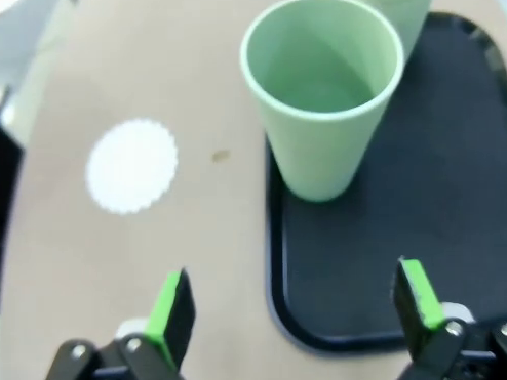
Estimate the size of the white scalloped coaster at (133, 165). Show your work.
True size ≈ 10.3 cm
Edges: (95, 203), (168, 130)
Apparent size = √((168 − 95)² + (203 − 130)²) = 103 px
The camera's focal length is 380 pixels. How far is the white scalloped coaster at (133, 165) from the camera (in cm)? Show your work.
Depth = focal length × true size ÷ apparent size = 380 × 10.3 ÷ 103 = 38.0 cm
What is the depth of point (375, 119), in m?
0.196
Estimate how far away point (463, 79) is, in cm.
35.8
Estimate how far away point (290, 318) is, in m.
0.281
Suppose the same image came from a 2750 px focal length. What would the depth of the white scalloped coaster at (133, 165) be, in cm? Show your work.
Depth = focal length × true size ÷ apparent size = 2750 × 10.3 ÷ 103 = 275.0 cm
